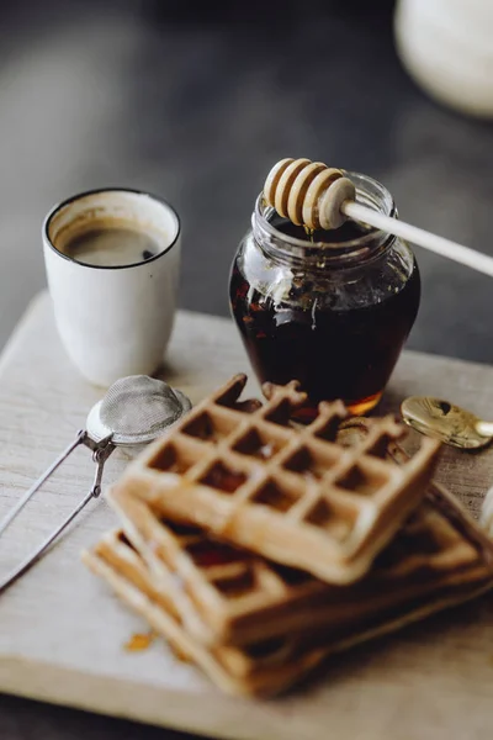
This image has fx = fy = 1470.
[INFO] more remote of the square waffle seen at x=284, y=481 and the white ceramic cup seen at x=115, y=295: The white ceramic cup.
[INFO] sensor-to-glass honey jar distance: 59.3 cm.
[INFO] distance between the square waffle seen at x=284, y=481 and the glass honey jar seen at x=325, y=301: 9.6 cm.
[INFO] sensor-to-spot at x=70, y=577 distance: 56.6 cm.
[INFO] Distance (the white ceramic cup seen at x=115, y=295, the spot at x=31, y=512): 9.9 cm.
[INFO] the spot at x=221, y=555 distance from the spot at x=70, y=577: 7.4 cm.
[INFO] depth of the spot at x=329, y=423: 55.9 cm.
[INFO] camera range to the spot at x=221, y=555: 52.4 cm.
